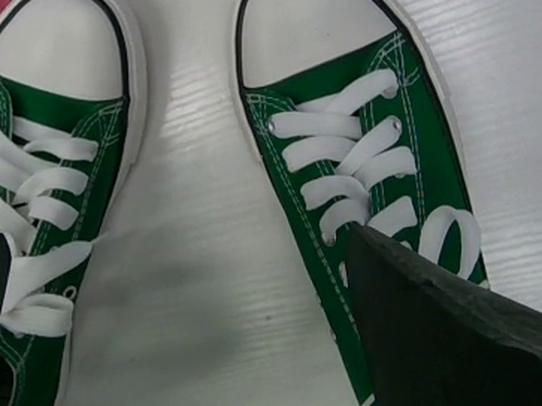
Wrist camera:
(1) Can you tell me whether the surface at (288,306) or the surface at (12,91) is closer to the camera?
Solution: the surface at (12,91)
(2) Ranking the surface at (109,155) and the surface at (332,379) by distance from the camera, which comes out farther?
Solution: the surface at (332,379)
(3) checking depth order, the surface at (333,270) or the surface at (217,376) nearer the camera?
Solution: the surface at (333,270)
